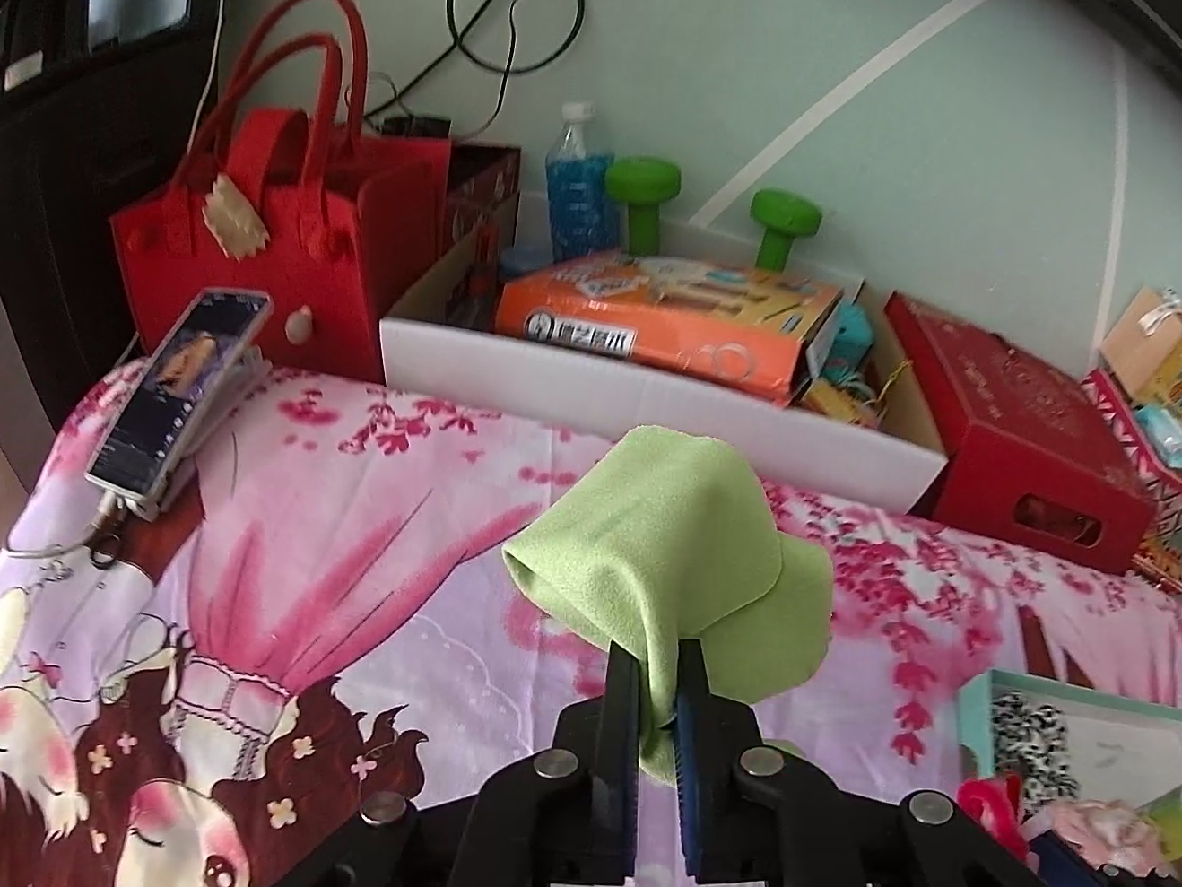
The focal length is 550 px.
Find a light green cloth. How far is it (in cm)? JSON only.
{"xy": [666, 548], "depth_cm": 11.7}
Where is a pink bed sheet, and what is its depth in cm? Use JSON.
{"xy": [278, 629], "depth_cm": 21.1}
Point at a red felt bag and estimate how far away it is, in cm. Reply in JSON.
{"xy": [352, 212], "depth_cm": 25.9}
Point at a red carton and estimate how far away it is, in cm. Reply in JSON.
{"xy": [1035, 471], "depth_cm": 40.4}
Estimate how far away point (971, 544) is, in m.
0.358
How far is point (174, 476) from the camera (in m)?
0.242
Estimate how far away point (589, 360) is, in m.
0.329
